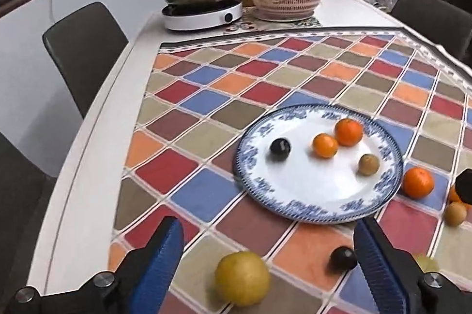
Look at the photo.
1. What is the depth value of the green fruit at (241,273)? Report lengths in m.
0.229 meters
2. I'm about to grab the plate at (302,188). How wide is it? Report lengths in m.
0.216 meters
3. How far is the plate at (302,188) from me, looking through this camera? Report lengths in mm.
348 millimeters
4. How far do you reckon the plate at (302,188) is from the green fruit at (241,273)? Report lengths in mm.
146 millimeters
